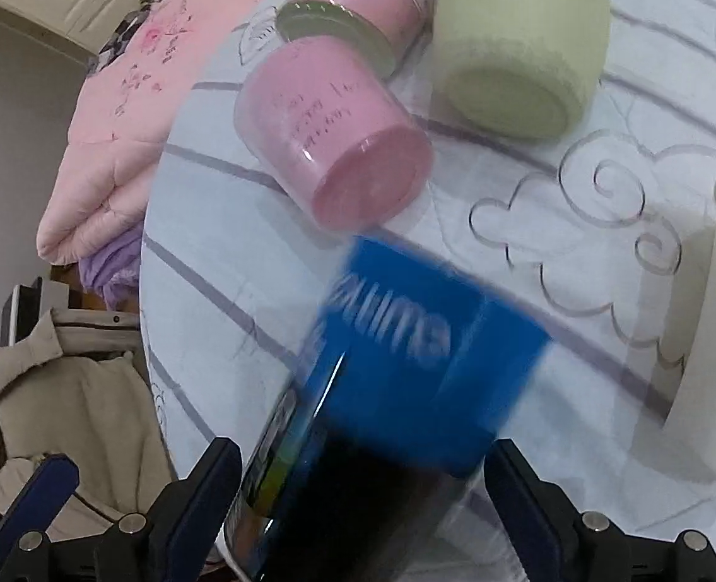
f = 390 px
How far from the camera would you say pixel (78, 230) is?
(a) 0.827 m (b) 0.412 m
(a)

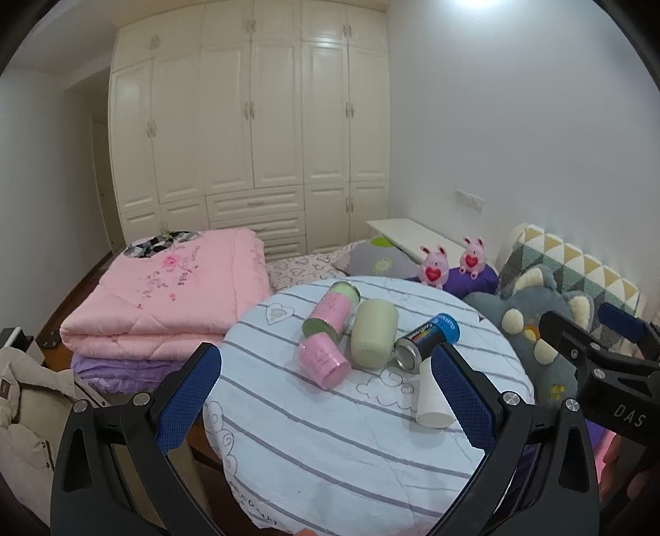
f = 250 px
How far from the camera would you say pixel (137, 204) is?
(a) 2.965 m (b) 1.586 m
(b)

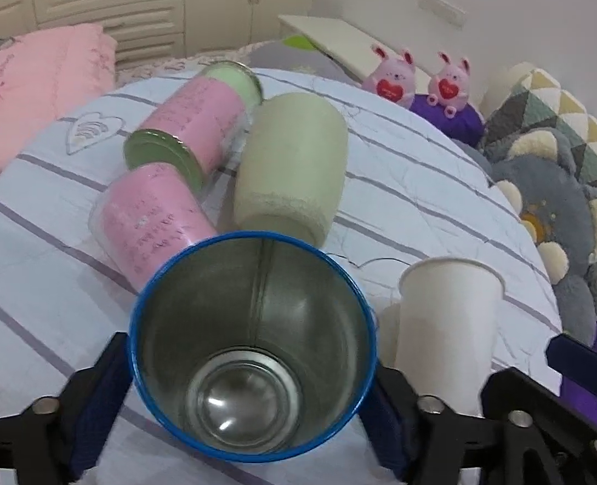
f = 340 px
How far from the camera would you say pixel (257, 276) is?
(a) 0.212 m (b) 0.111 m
(b)

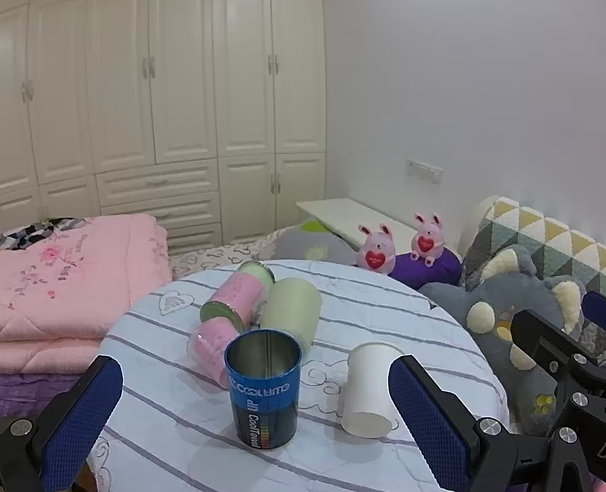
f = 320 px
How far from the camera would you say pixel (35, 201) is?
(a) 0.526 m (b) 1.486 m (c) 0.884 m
(b)

